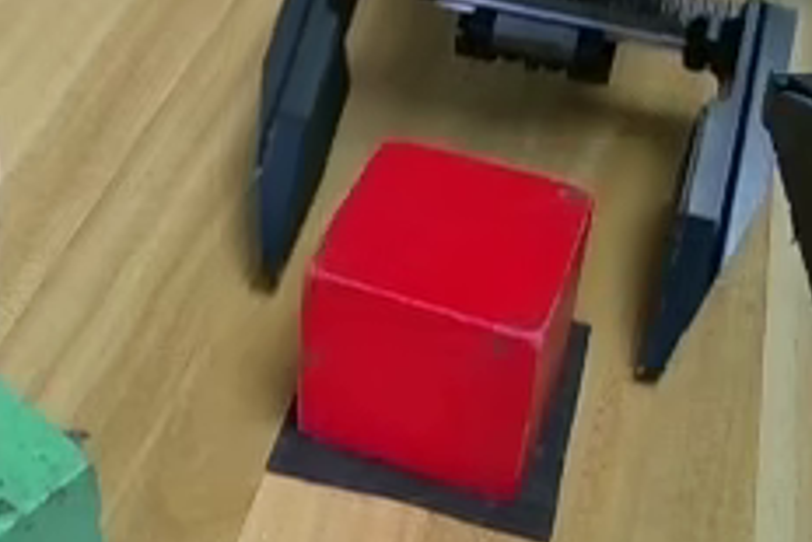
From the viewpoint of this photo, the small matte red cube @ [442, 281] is 221 mm away.
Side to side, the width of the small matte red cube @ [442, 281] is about 41 mm.
